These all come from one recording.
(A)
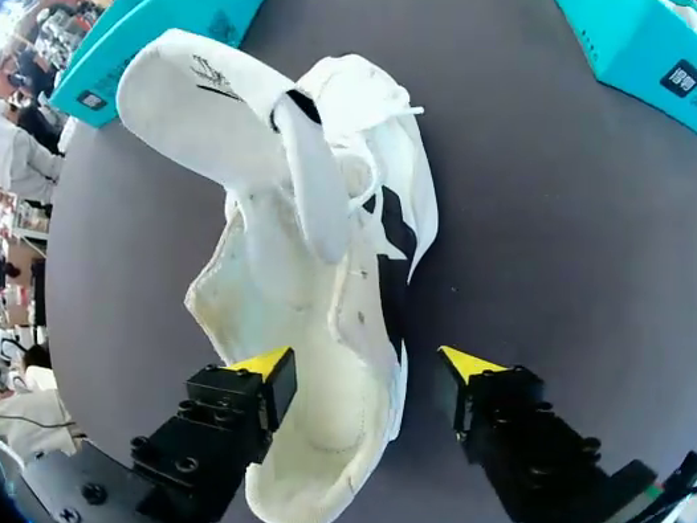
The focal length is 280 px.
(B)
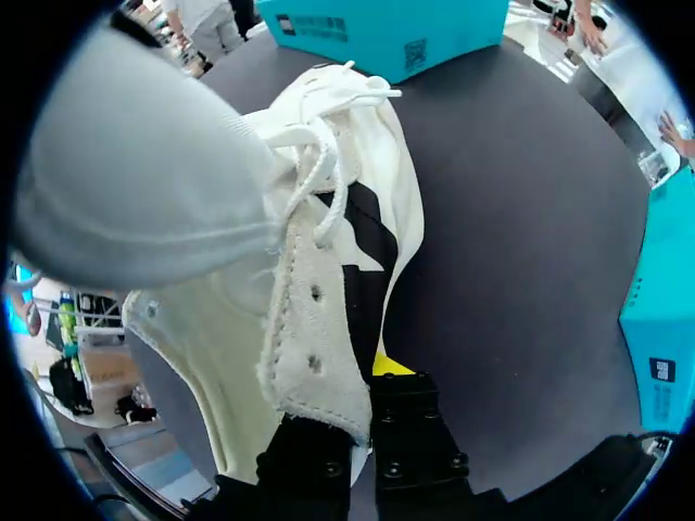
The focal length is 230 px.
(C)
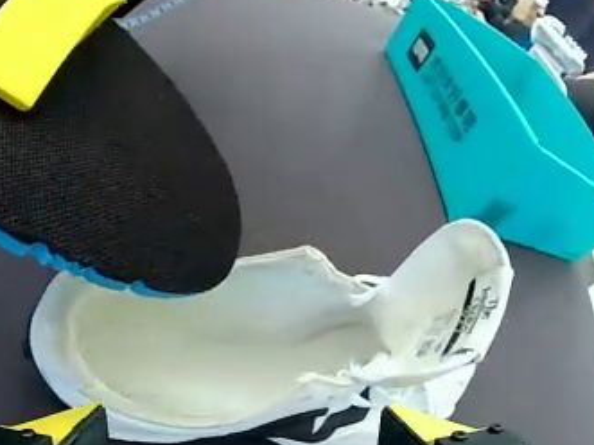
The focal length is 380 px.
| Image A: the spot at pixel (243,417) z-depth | 0.065 meters. |
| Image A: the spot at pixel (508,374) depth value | 0.077 meters. |
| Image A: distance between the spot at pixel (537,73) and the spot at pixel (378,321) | 0.265 meters. |
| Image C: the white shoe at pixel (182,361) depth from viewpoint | 0.154 meters. |
